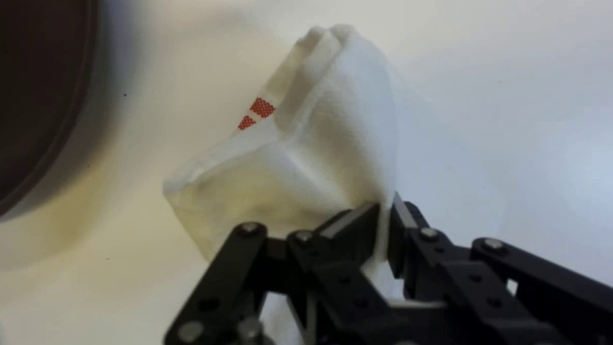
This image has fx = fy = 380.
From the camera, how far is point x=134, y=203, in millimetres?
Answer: 272mm
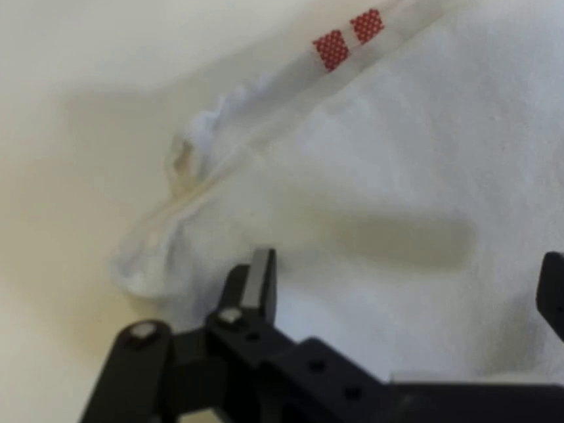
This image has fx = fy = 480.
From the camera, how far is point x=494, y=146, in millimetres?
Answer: 166mm
